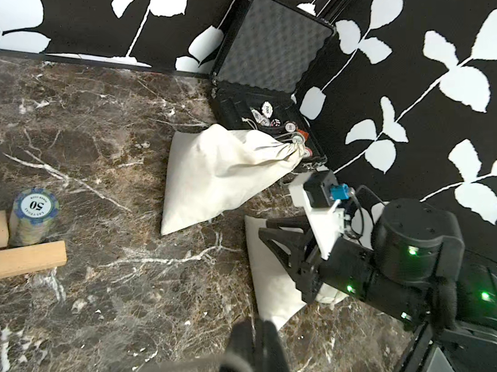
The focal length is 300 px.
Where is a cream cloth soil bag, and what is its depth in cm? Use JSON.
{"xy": [224, 165], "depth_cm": 49.2}
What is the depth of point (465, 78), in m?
0.653
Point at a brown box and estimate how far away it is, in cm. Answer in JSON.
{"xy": [14, 261], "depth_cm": 32.6}
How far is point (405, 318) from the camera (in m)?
0.315
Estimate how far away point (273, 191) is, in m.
0.668
